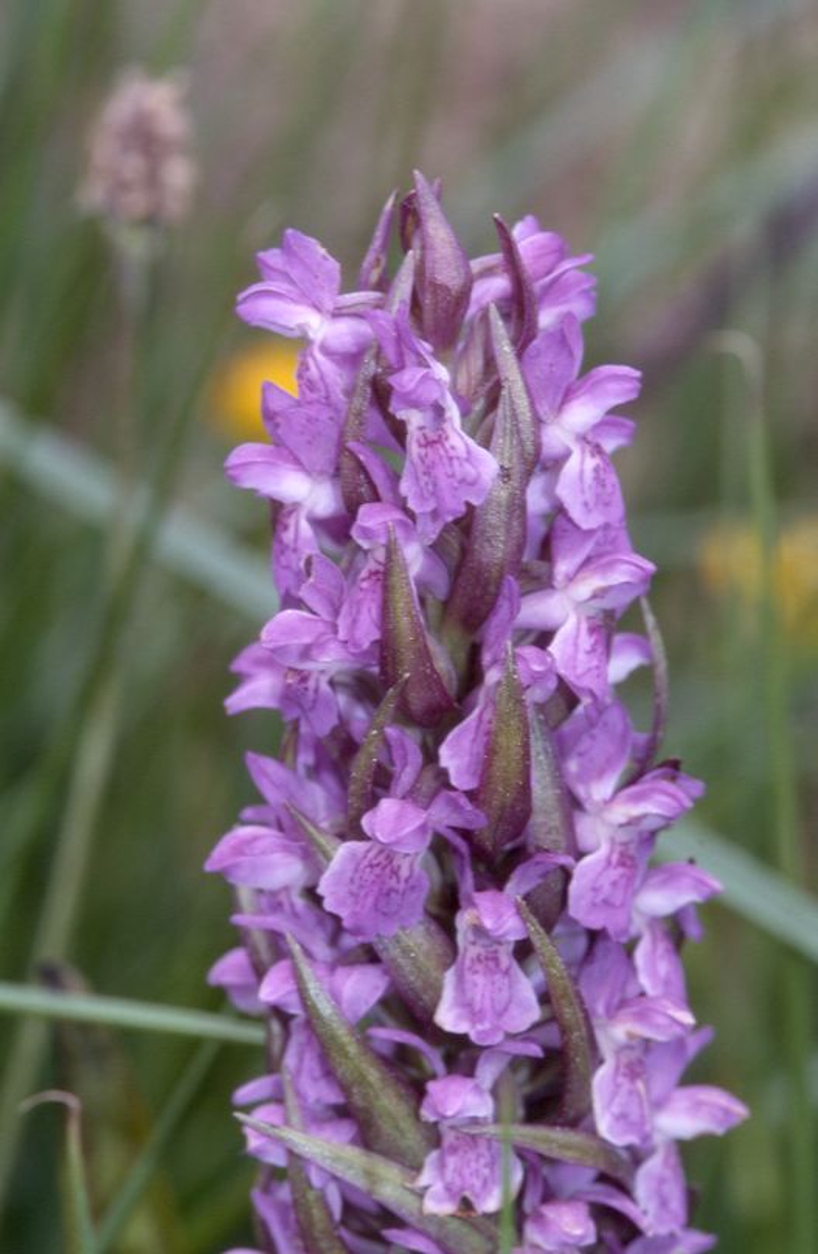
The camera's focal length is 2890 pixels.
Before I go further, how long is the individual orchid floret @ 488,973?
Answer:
14 mm.
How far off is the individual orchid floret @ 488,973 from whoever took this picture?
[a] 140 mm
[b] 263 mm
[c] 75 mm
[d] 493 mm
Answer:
[b]
